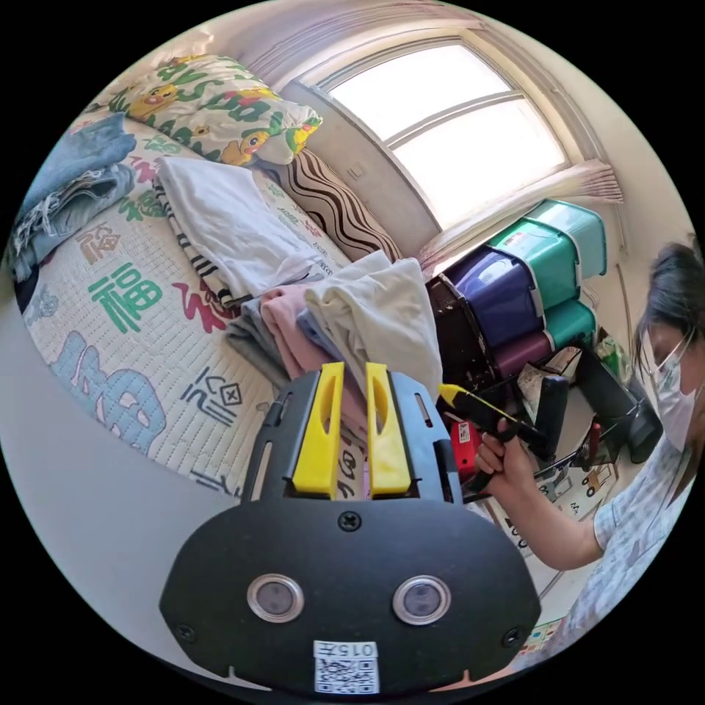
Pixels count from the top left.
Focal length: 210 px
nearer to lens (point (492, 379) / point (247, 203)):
point (247, 203)
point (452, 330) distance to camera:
0.91 m
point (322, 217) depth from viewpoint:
0.90 m
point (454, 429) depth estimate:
0.96 m
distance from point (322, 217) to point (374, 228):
0.31 m
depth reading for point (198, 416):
0.21 m
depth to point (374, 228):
1.03 m
